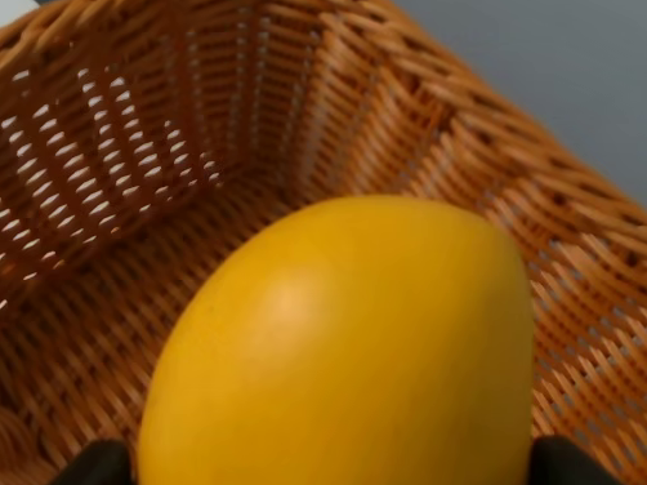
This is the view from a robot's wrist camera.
> How far away from the viewer does the spot at pixel (463, 21) sit?
About 0.519m from the camera.
> I'd like to know how much farther the spot at pixel (633, 48) is than the spot at pixel (67, 480) from where the camera is.
It's 0.332m deeper.
> How far from the spot at pixel (620, 12) is the spot at pixel (67, 480)?
roughly 0.414m
> The spot at pixel (603, 21): less than 0.78m from camera?
yes
> Can you measure the spot at pixel (603, 21) to the spot at pixel (621, 118)?
Around 0.061m, point to point.
> depth of the spot at pixel (621, 118)
The depth is 0.476m.
> Distance between the spot at pixel (602, 18) and the spot at pixel (463, 21) please
Somewhere around 0.098m.
